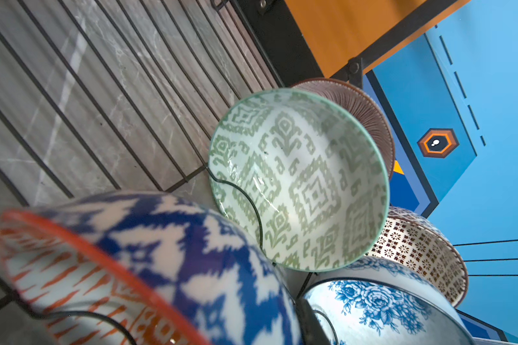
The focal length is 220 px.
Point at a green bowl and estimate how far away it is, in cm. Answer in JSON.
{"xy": [300, 181], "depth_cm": 18.9}
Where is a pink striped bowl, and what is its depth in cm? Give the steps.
Pixel: (367, 107)
Opposite edges: (316, 77), (395, 152)
Size in the image = sqrt((395 - 316)^2 + (152 - 77)^2) = 109 px
Actual size: about 7.4 cm
Distance from the camera = focal length * actual size / size in the image = 220 * 7.4 / 109 = 14.9 cm
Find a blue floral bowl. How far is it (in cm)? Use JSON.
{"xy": [384, 322], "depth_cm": 20.2}
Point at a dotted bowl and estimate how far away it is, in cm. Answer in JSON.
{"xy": [428, 255], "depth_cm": 19.2}
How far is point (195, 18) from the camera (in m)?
0.217
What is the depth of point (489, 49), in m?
0.242
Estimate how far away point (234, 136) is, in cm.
15.4
